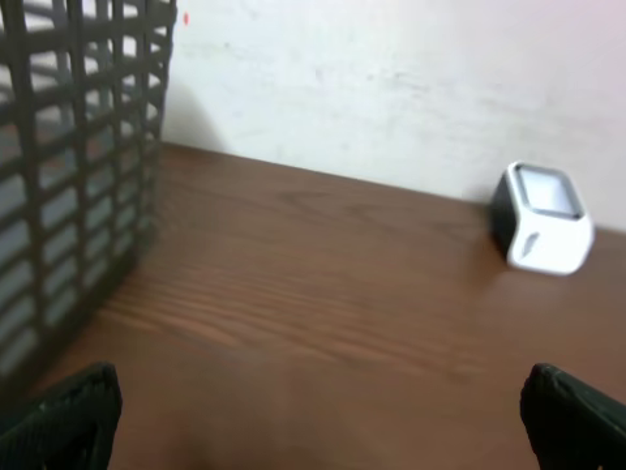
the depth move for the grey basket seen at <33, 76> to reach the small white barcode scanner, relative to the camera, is farther
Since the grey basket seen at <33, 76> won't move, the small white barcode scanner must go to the left in the image to meet it.
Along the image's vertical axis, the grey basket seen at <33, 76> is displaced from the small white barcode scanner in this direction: up.
